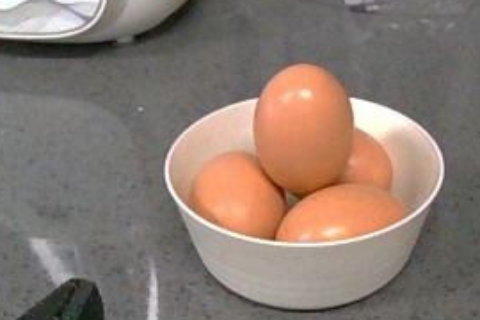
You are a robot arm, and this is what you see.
Grasp planning: width of the egg located at [303, 114]? -> 40 millimetres
Could you tell me how far apart the egg located at [303, 114] and the white bowl located at [283, 274] really are? -> Close to 62 millimetres.
What's the z-distance of the egg located at [303, 114] from the camera? -> Estimated at 279 millimetres.
At what distance from the camera does the white bowl appear? -> About 267 millimetres from the camera.
